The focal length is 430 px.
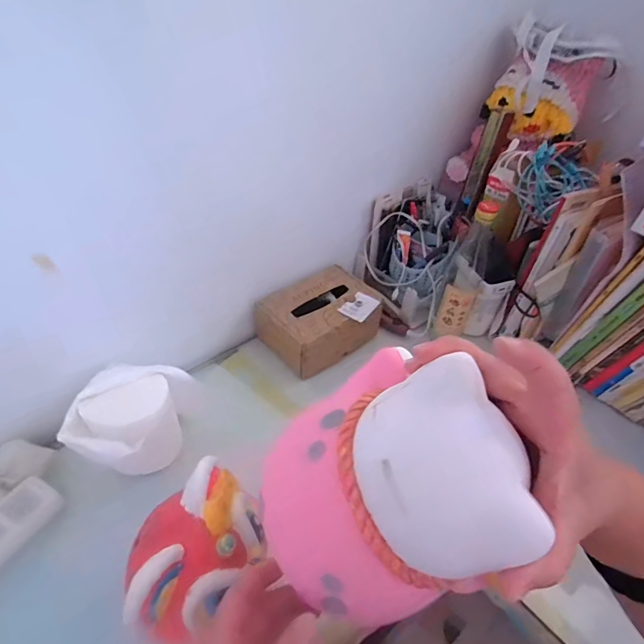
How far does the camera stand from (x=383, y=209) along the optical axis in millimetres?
796

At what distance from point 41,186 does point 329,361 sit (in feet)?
2.129

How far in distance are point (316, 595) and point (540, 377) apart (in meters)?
0.187

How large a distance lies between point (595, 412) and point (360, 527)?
2.063 feet

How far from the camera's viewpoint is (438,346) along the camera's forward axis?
0.262 meters

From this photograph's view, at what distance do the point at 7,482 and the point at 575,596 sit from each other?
0.696 m

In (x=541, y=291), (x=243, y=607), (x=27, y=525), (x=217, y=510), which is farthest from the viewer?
(x=541, y=291)

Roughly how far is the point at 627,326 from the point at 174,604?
2.189 ft

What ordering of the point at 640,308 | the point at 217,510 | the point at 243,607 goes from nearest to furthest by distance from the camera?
the point at 243,607 → the point at 217,510 → the point at 640,308

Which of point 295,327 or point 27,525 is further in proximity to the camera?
point 295,327

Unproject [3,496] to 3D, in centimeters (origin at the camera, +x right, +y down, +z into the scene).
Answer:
(-38.8, 21.2, 52.2)

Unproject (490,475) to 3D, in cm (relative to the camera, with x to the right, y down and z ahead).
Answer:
(9.1, 8.2, 23.1)

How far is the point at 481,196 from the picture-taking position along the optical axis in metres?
0.777

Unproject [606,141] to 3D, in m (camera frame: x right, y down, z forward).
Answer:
(0.503, -0.319, 0.759)

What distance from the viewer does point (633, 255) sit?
564mm

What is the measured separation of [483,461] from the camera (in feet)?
0.767

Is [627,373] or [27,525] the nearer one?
[27,525]

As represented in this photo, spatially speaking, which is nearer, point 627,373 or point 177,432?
point 177,432

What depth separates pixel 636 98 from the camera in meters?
0.681

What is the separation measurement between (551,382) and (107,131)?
0.972 meters

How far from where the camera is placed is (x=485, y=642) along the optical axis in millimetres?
977

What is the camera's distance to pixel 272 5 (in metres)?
1.052

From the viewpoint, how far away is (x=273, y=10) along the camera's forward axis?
1045 mm
